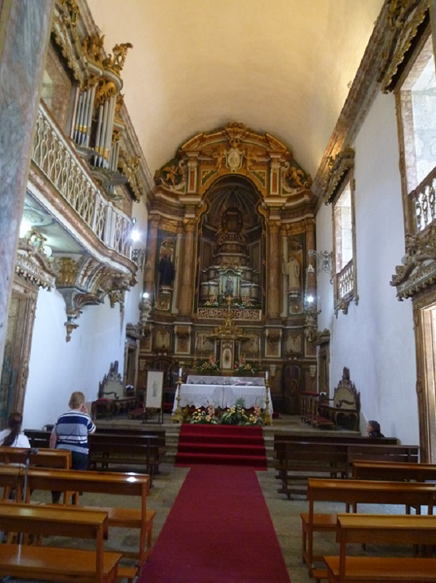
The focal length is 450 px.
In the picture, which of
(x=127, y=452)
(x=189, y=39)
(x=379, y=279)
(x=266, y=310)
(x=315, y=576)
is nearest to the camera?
(x=315, y=576)

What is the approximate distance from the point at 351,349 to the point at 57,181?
8.14m

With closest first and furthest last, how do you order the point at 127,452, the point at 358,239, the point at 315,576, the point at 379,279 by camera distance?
the point at 315,576, the point at 127,452, the point at 379,279, the point at 358,239

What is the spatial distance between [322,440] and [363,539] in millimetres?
5351

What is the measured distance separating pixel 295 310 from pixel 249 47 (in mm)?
9069

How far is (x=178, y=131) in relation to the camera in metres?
17.5

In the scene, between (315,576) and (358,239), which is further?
(358,239)

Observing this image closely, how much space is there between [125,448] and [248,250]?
1335 cm

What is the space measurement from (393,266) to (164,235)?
1077 cm

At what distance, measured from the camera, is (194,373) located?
14.8 metres

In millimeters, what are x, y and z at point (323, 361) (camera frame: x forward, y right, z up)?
(15086, 3572, -2347)

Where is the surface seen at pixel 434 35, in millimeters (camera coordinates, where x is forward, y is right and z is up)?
(5082, 2472, 2915)

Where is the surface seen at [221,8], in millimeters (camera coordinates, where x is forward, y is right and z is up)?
(12562, 104, 7961)

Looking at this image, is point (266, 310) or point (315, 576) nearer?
point (315, 576)

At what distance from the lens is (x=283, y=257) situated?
17.7 m

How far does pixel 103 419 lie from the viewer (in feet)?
36.7

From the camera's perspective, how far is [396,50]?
8.27 m

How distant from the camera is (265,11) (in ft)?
41.1

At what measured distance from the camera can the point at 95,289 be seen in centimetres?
943

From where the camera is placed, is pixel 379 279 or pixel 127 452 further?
pixel 379 279

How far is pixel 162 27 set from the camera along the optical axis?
12.5m

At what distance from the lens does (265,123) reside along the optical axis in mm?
17859

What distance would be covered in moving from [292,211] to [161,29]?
26.7 feet
